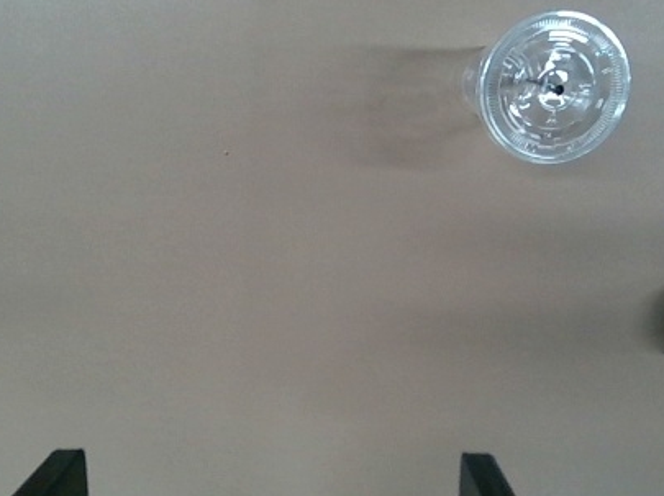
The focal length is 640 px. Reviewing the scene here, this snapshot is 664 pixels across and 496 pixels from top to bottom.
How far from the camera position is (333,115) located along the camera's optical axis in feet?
1.824

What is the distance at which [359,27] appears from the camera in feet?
1.759

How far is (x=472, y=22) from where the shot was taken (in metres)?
0.538

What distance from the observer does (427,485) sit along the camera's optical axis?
0.659 metres

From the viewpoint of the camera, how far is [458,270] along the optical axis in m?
0.597

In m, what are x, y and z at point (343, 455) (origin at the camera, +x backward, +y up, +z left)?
(-0.647, -0.211, -0.011)

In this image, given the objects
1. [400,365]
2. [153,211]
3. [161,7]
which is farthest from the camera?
[400,365]

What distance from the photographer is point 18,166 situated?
560 millimetres

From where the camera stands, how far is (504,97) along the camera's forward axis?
0.417 m

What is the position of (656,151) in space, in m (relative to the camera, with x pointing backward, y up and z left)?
(-0.572, 0.087, -0.293)

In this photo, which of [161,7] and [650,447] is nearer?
[161,7]

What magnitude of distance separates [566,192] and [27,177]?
0.488 metres

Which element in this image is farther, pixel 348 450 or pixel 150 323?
pixel 348 450

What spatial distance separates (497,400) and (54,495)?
559 millimetres

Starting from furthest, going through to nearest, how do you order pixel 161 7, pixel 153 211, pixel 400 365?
1. pixel 400 365
2. pixel 153 211
3. pixel 161 7

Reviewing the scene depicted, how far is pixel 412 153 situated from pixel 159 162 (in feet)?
0.739

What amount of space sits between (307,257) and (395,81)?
17.8cm

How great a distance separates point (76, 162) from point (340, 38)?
0.258 m

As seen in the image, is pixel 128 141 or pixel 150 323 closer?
pixel 128 141

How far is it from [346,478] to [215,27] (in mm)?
457

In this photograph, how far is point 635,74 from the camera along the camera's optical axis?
553 millimetres

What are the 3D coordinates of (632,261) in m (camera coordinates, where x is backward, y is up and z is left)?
(-0.600, -0.012, -0.282)

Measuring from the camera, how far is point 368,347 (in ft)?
2.020
